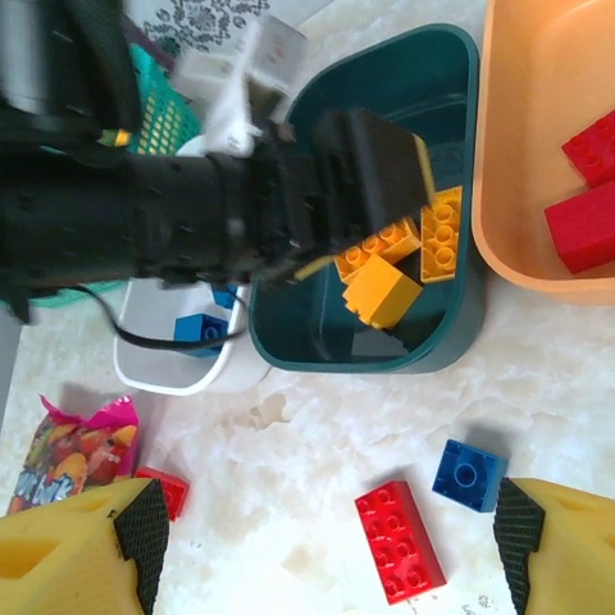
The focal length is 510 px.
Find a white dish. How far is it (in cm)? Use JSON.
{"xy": [177, 372], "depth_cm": 47.1}
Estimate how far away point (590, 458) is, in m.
0.270
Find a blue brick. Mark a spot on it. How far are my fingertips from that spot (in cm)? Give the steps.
Where the fingertips would meet: at (332, 503), depth ≈ 9.3 cm
Blue brick: at (469, 473), depth ≈ 28.6 cm
Ahead = object depth − fingertip depth = 28.6 − 9.3 = 19.3 cm
Right of the fingertips ≈ 7.9 cm
Down from the fingertips ≈ 5.6 cm
Total distance = √(ahead² + right² + down²) = √(19.3² + 7.9² + 5.6²) = 21.6 cm
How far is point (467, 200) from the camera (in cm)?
29.1
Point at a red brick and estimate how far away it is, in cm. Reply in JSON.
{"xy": [396, 540], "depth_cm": 30.1}
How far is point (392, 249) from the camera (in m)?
0.360
